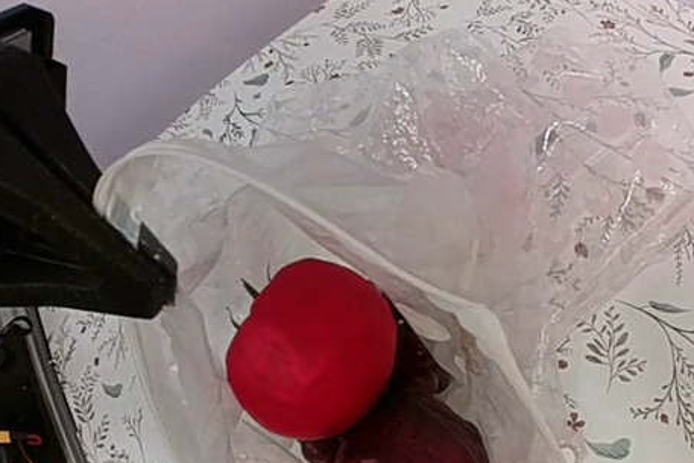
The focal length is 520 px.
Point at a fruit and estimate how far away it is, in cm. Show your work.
Pixel: (313, 348)
Opposite edges: (249, 316), (383, 390)
Apparent span = √((383 − 249)² + (390 − 316)²) = 153 px
Real span ≈ 6.6 cm
Distance = focal length × real span ÷ apparent span = 520 × 6.6 ÷ 153 = 22.4 cm
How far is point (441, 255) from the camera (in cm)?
36.1
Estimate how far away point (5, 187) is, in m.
0.09
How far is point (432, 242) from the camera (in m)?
0.37
